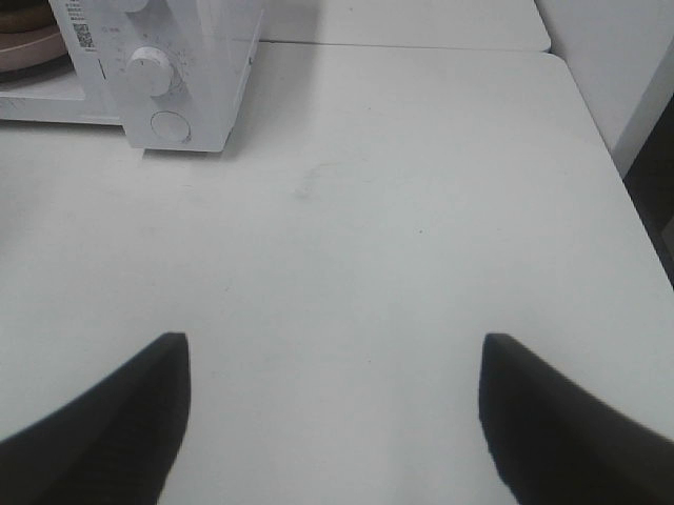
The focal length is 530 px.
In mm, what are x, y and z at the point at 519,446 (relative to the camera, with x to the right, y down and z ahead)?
(35, 41, 101)

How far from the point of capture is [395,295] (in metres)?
0.43

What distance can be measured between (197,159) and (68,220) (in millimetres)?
132

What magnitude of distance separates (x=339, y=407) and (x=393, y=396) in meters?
0.04

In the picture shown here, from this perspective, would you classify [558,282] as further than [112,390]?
Yes

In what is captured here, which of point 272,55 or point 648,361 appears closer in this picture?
point 648,361

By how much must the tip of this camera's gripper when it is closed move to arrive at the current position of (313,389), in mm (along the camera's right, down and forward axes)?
(-17, 81, 255)

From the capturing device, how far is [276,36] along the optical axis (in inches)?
27.70

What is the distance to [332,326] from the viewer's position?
1.346ft

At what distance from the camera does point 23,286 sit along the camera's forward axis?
1.409ft

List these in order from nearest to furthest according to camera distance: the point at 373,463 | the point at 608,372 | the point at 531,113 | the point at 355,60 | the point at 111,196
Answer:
the point at 373,463
the point at 608,372
the point at 111,196
the point at 531,113
the point at 355,60

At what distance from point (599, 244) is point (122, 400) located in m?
0.48

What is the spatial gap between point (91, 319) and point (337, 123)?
0.32 m

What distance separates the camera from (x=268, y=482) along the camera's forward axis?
0.33 metres

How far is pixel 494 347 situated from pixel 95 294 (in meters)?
0.39

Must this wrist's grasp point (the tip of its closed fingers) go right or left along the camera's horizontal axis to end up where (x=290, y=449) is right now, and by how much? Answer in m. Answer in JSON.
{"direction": "left", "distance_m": 0.031}

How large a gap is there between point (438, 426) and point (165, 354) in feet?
0.98

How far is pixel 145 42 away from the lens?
0.43 metres

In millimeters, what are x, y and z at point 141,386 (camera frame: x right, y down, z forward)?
(-33, 26, 90)

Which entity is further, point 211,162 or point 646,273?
point 211,162

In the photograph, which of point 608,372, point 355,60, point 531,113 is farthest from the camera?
point 355,60

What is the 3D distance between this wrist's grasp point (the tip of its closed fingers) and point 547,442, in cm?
4.7

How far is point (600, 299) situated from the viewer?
436 millimetres

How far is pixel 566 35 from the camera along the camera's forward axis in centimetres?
68.9

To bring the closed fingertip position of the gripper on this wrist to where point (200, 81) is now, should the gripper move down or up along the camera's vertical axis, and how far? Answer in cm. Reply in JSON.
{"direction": "up", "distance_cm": 16.3}

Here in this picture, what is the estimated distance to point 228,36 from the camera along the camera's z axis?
50.9 cm

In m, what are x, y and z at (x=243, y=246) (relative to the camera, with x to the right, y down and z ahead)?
(-0.082, 0.013, 0.462)
